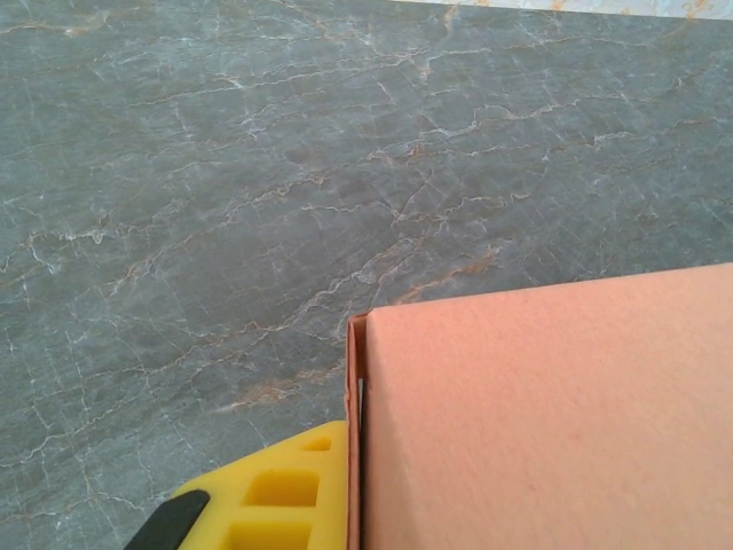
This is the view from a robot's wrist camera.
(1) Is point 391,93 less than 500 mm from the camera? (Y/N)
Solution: Y
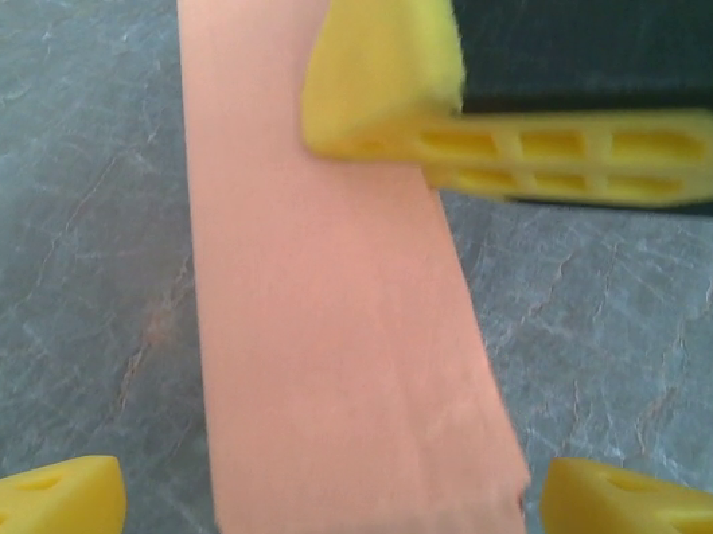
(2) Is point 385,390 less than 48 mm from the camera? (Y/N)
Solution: N
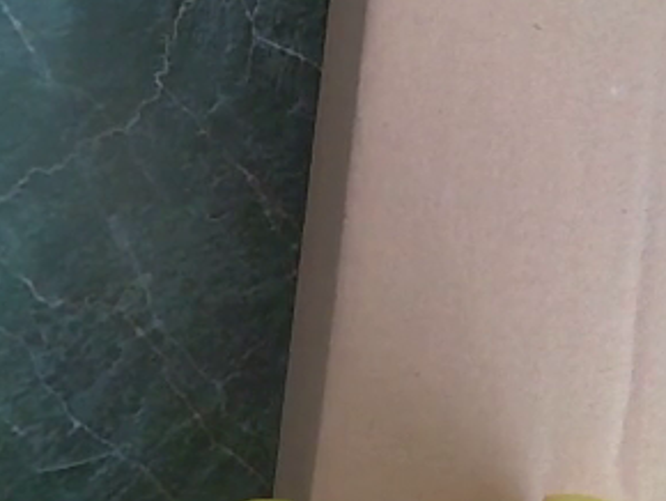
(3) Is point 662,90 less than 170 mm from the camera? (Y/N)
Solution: Y
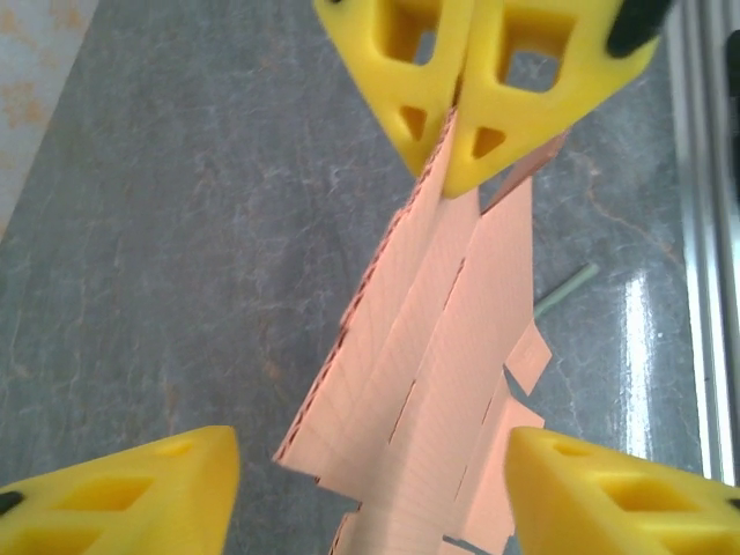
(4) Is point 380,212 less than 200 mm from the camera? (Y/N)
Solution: N
